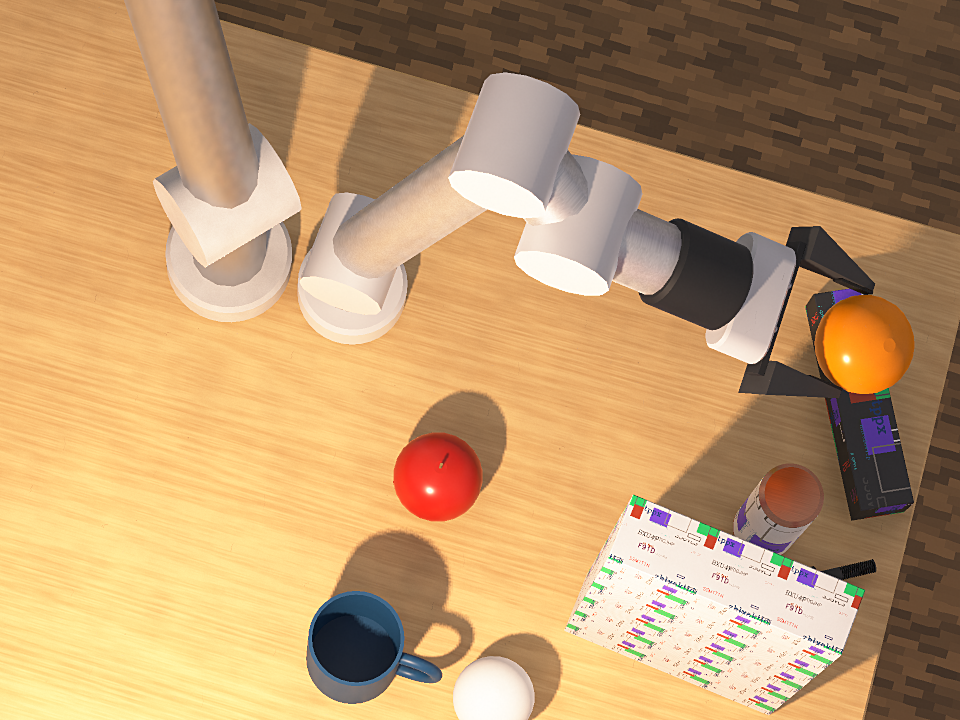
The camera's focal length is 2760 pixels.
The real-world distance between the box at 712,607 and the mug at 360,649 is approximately 37 centimeters.
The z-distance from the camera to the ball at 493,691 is 222 centimeters.
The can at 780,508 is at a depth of 221 centimeters.
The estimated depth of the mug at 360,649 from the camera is 228 centimeters.
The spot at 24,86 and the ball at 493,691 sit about 67 centimeters from each other.
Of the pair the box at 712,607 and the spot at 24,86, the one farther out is the spot at 24,86.
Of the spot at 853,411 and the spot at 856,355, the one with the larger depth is the spot at 853,411.
